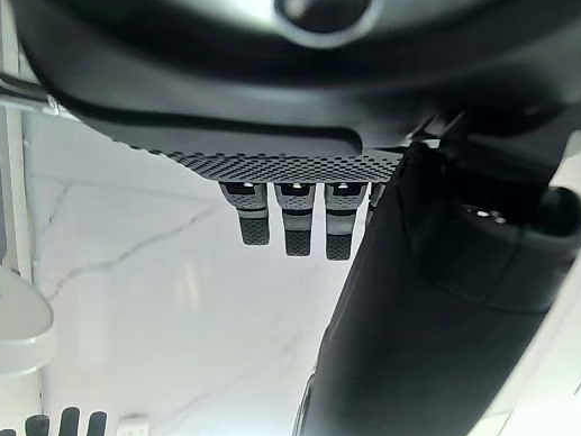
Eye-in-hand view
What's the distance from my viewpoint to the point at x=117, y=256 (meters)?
0.663 m.
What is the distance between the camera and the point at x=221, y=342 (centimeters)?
81.3 cm.
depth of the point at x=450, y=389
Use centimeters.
5.8 cm.
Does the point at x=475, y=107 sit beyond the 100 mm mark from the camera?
No.
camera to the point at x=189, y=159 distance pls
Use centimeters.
8.8 cm.
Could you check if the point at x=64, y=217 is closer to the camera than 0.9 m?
Yes.
